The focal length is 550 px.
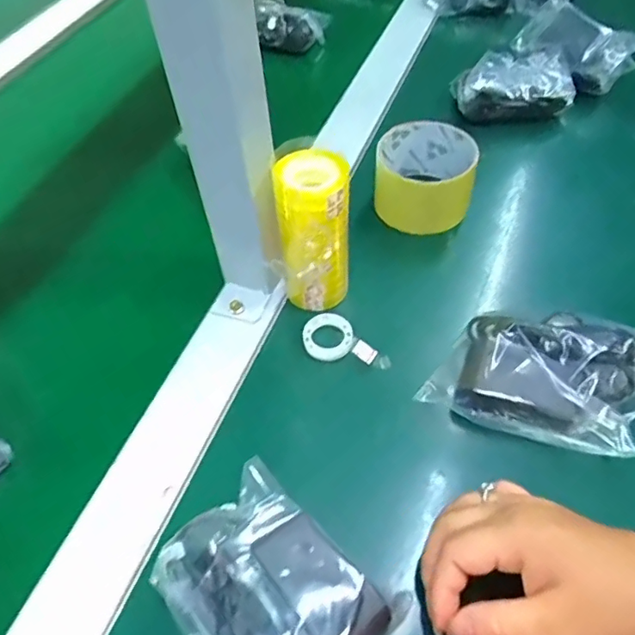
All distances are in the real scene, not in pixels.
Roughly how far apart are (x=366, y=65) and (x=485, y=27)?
0.541 ft

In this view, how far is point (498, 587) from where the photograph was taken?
0.870ft

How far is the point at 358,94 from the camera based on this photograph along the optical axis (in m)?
0.60

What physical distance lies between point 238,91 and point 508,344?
0.23m

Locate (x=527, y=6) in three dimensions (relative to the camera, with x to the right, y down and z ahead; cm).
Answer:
(25.7, -38.2, 67.8)

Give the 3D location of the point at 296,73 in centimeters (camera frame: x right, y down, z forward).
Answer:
(-2.6, -29.8, 67.5)

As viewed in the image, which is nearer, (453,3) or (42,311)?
(42,311)

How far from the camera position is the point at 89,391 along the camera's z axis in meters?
0.57

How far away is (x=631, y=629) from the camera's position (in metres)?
0.23

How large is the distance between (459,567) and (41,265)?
48.2 cm

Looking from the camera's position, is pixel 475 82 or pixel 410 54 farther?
pixel 410 54

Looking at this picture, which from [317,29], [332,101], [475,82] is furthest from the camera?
[317,29]

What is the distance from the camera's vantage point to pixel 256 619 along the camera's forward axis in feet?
0.92

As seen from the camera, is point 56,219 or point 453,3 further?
point 453,3

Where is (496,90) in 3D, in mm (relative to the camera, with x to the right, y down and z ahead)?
(170, -215, 524)

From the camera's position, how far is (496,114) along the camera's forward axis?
1.798ft

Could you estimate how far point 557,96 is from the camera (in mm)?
542

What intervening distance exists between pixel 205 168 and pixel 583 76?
431 mm

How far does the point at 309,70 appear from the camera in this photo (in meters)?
0.68

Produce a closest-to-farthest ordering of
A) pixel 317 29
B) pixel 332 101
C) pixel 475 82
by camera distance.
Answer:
pixel 475 82 → pixel 332 101 → pixel 317 29

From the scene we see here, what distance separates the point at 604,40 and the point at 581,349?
38.0 centimetres

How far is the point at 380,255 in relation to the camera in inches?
21.57

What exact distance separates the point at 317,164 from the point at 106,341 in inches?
12.71
